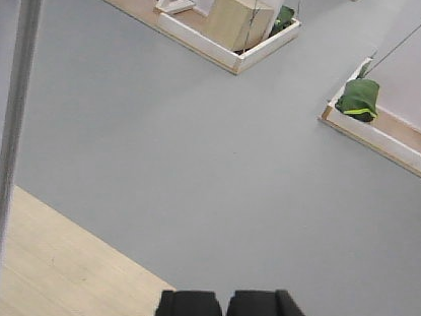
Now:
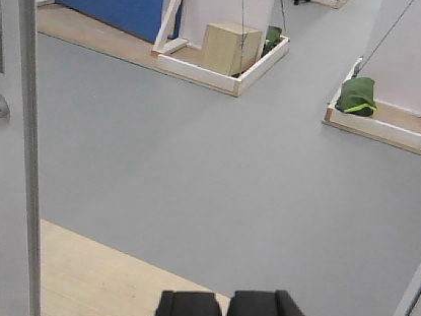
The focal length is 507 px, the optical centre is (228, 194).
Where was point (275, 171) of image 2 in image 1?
[261, 163]
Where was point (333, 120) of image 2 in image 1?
[330, 119]
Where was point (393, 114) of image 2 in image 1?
[391, 124]
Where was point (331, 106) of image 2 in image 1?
[331, 104]
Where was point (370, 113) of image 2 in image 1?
[370, 119]
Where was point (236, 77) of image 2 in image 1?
[239, 54]
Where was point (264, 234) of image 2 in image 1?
[238, 231]
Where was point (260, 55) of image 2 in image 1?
[267, 34]
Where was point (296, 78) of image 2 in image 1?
[300, 67]
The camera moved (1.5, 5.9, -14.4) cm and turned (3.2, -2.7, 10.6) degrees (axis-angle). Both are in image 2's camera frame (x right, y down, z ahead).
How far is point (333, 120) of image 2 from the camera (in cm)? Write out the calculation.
In image 1: (330, 119)
Lens distortion: small
Without the rotation = (330, 119) rotated by (-3.2, 2.7, -10.6) degrees = (341, 127)
Parallax in x = 341 - 333 = 8 px, too small to triangulate
Depth by eye: about 278.5 cm
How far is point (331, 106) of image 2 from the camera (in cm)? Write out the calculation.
In image 1: (331, 104)
Lens distortion: small
Without the rotation = (331, 104) rotated by (-3.2, 2.7, -10.6) degrees = (339, 112)
Parallax in x = 339 - 331 = 8 px, too small to triangulate
Depth by eye: about 279.2 cm
